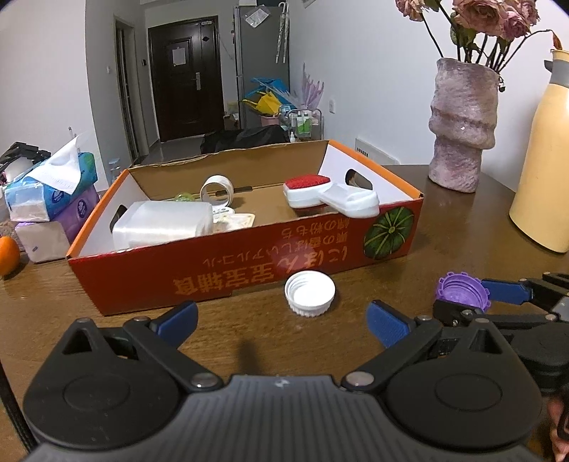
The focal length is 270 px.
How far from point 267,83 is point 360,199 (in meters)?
2.448

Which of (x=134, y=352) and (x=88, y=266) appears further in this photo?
(x=88, y=266)

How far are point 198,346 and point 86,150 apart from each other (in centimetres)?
274.5

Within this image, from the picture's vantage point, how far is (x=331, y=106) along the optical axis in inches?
64.04

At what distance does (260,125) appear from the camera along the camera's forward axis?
2636mm

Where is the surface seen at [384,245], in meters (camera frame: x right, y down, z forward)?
(0.099, 0.008, 0.249)

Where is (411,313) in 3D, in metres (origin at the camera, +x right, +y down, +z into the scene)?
(0.112, 0.066, 0.206)

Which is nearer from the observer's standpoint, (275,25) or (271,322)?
(271,322)

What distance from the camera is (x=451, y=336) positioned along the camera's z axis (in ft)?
0.258

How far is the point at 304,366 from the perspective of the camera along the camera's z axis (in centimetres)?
17.4

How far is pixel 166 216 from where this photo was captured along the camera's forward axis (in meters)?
0.221

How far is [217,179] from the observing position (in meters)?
0.347

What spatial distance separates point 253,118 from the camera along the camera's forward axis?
266.7 cm

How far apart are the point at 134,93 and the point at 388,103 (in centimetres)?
354.4

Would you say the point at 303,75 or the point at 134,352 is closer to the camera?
the point at 134,352

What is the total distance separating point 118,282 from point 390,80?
1.202m

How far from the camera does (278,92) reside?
207.8 centimetres

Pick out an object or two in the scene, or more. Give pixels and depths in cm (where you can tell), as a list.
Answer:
- orange cardboard box [248, 270]: 21.8 cm
- clear plastic tub [163, 224]
- white ribbed cap [309, 293]: 21.4 cm
- tape roll [216, 188]
- red-and-white brush [330, 197]: 21.9 cm
